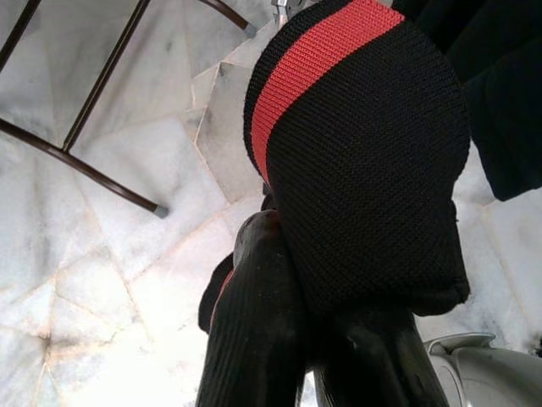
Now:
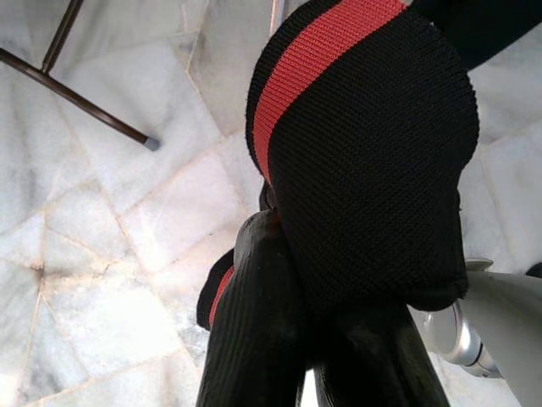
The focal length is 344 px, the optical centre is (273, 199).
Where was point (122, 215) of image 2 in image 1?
[130, 281]
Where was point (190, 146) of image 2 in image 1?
[197, 213]
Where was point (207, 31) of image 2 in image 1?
[213, 108]
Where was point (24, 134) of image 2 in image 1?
[42, 204]
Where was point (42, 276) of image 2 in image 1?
[48, 346]
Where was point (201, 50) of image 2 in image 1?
[208, 124]
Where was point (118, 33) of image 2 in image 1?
[132, 111]
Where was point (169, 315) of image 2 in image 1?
[175, 385]
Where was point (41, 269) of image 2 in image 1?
[48, 337]
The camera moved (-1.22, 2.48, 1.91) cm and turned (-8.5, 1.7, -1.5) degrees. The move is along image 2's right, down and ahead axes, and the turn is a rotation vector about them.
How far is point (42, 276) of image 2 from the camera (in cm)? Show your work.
Same point in image 1: (48, 346)
Lens distortion: small
Without the rotation = (48, 346) rotated by (8.5, -1.7, 1.5) degrees = (42, 285)
Disparity in y = 285 - 276 = 9 px, too small to triangulate
Depth ≈ 74.6 cm
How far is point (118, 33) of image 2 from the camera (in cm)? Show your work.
Same point in image 1: (132, 111)
Lens distortion: small
Without the rotation = (132, 111) rotated by (8.5, -1.7, 1.5) degrees = (115, 48)
Disparity in y = 48 - 33 = 15 px
Pixels from centre = 48 - 199 = -151 px
Depth = (focal length · move down - pixels from centre · move ahead) / disparity = (344 · 2.48 - (-151) · 1.91) / 15 = (853.12 - (-288.41)) / 15 = 1141.53 / 15 = 76.1 cm
